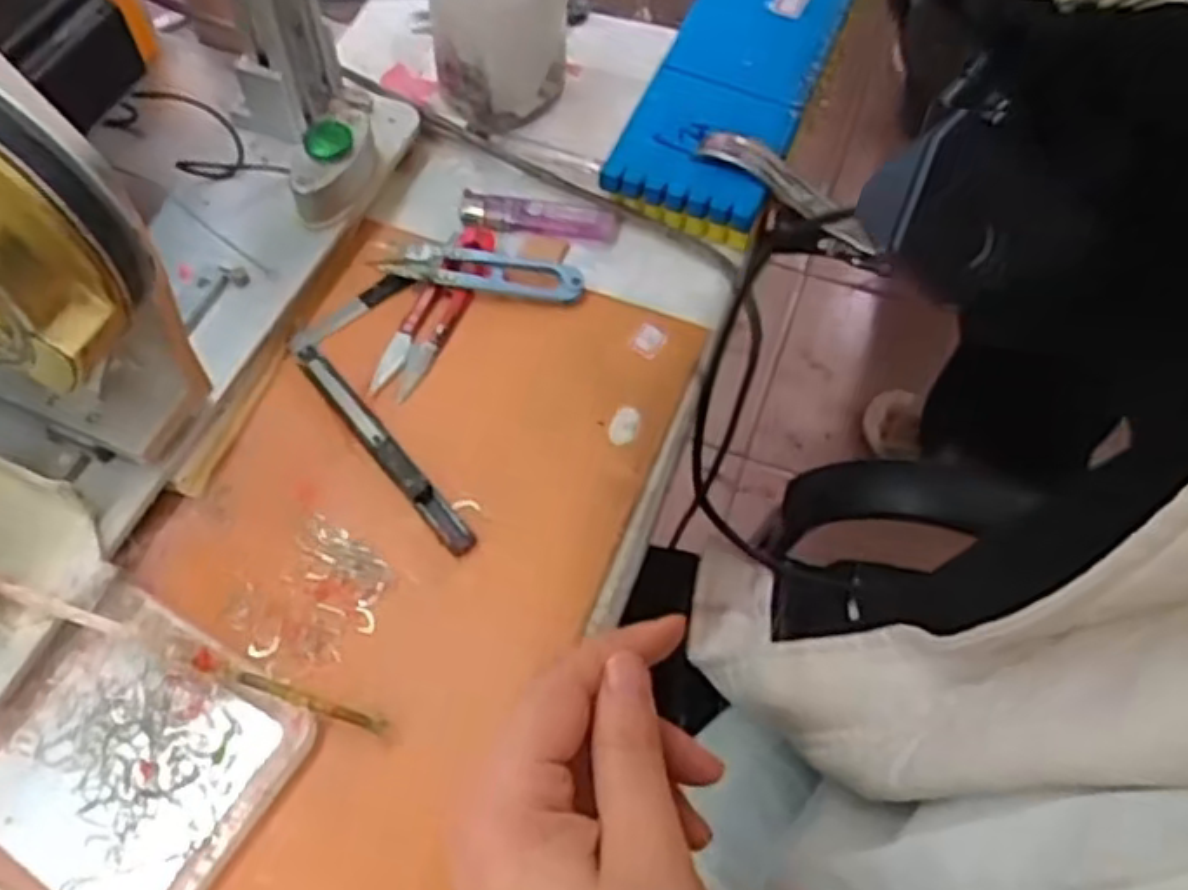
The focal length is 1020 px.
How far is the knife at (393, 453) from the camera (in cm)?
43.9
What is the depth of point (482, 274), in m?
0.481
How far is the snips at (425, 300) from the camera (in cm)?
47.7
